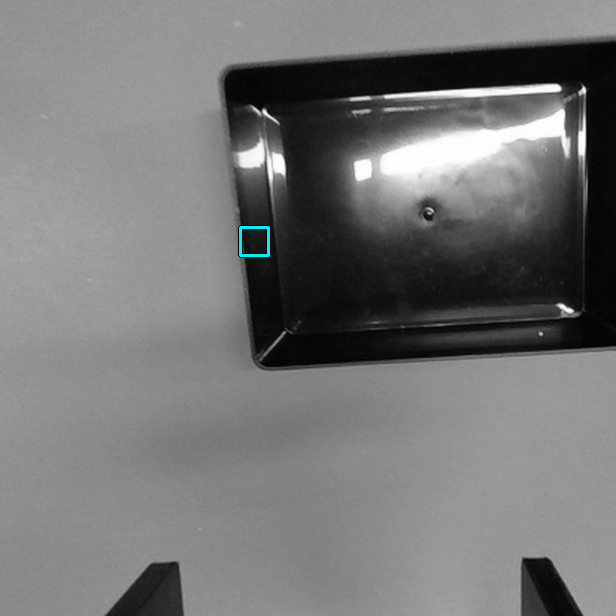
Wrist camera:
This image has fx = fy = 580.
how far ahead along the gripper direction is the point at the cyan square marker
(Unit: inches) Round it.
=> 14
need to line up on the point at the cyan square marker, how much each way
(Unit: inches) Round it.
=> 4 to the left / 5 up
